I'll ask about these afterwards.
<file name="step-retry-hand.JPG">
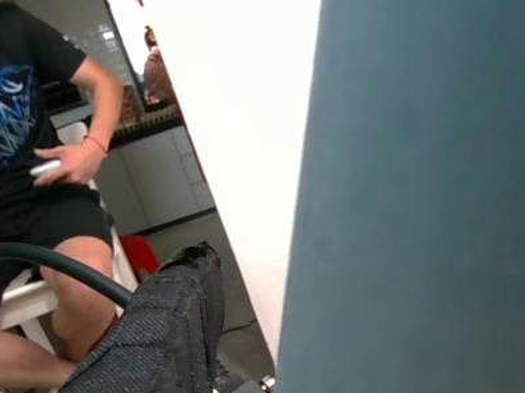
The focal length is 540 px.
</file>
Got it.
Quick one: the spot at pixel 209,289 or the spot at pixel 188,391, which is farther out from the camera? spot at pixel 209,289
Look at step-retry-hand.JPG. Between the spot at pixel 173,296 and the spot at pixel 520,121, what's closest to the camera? spot at pixel 520,121
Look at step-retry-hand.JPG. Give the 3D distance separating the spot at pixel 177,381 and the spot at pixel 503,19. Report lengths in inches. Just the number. 2.3
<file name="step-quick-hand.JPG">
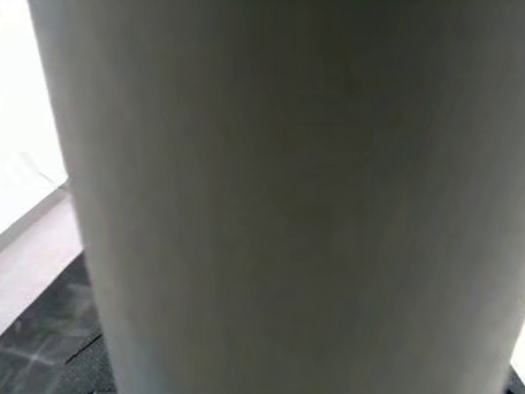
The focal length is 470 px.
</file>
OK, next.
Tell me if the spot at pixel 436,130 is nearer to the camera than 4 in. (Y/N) Y
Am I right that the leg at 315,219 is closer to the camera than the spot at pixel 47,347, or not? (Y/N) Y
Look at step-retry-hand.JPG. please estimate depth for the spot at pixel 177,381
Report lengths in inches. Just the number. 2.9
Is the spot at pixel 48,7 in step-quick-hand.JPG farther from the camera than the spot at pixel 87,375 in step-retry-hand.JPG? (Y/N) N
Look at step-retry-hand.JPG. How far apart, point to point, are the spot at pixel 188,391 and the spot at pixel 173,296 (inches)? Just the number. 0.6
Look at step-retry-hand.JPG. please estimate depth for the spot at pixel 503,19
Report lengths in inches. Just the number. 1.9
